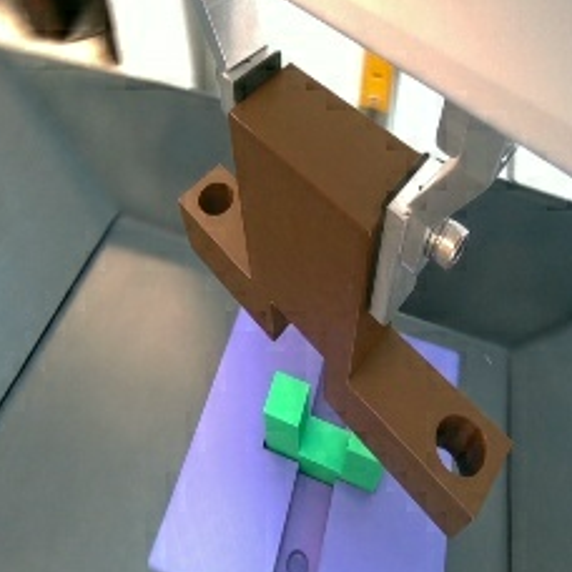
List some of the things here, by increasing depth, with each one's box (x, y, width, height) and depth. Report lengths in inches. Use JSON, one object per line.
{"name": "green plastic block", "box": [341, 434, 43, 58], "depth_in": 12.4}
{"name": "green plastic block", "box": [263, 371, 48, 88], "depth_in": 12.5}
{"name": "green plastic block", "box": [299, 416, 50, 68], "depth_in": 13.6}

